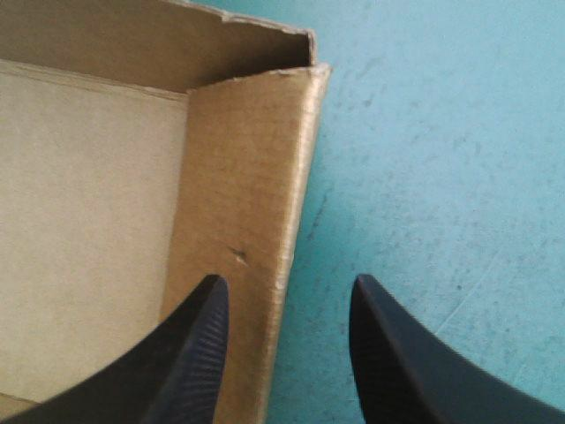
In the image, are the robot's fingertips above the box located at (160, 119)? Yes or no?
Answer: no
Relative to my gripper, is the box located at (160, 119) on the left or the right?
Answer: left
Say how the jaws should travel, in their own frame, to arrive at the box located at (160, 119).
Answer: left 2.6 inches, then up 1.1 inches, then forward 5.0 inches
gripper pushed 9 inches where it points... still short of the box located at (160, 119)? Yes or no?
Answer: no
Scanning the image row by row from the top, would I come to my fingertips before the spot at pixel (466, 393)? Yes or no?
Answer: yes
